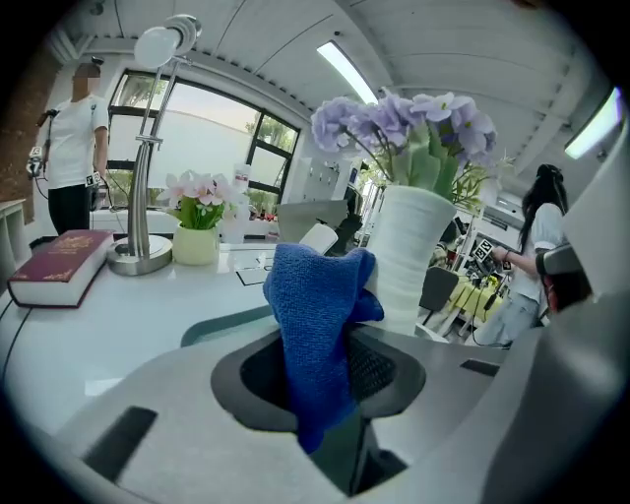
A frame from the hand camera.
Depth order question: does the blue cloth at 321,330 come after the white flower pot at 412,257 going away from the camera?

no

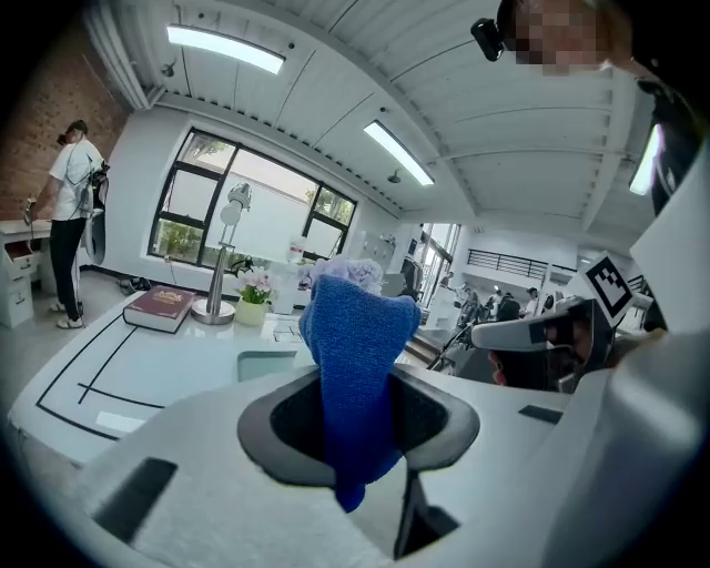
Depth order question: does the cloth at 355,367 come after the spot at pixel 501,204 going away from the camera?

no

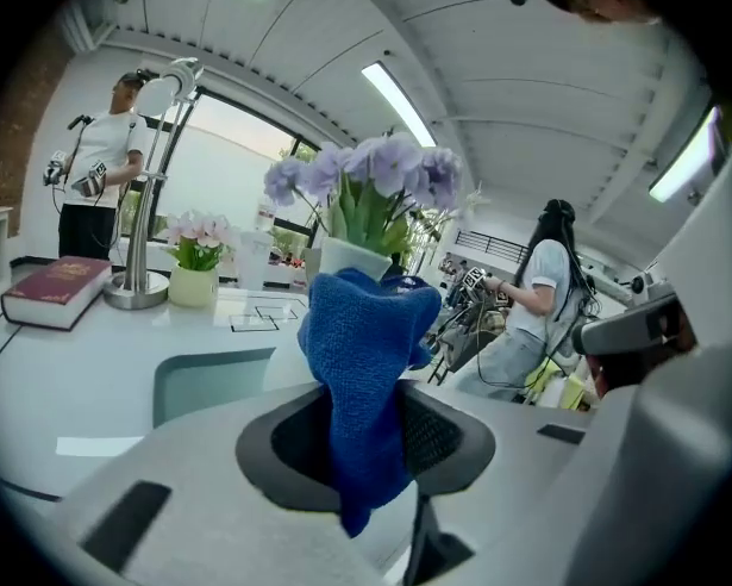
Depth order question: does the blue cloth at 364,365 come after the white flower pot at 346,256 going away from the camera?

no

